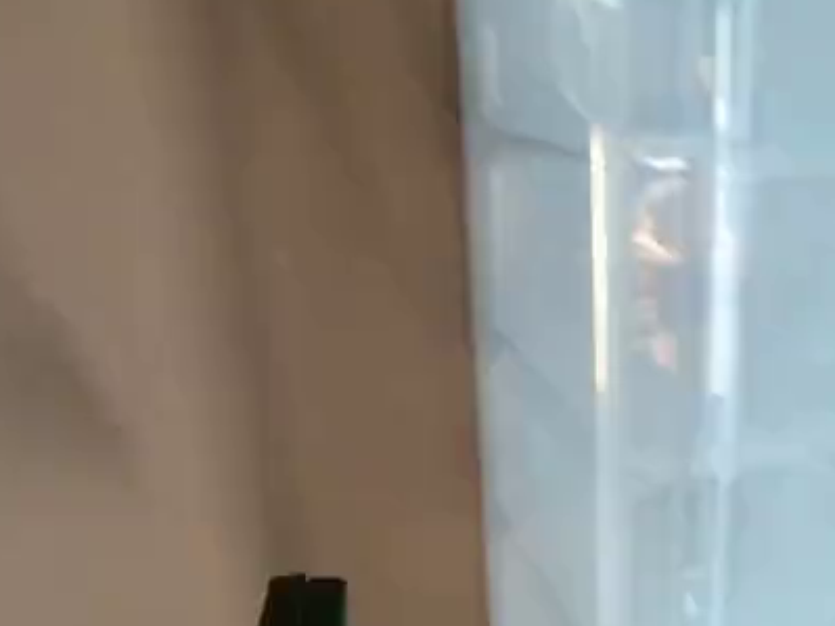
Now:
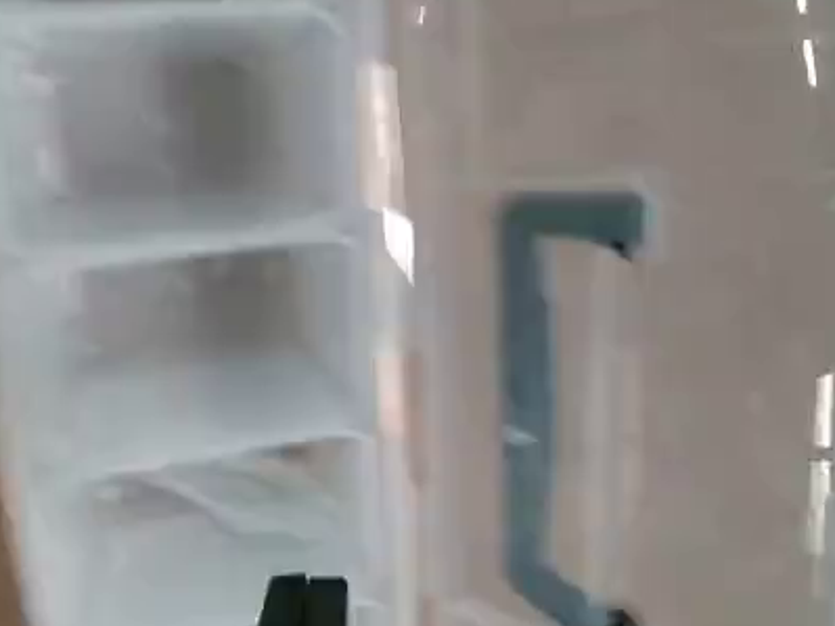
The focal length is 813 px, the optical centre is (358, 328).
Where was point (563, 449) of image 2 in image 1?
out of view
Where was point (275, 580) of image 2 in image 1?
on the gripper
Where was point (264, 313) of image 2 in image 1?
hidden
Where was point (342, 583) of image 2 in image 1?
on the gripper
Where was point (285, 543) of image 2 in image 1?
out of view
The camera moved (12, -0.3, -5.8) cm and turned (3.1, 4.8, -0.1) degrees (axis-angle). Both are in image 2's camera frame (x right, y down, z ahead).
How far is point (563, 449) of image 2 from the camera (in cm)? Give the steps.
In image 1: out of view, so can't triangulate
Depth ~ 24.0 cm
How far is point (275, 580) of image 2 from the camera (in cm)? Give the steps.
In image 1: it moves with the camera, so can't triangulate
Depth ~ 14.8 cm
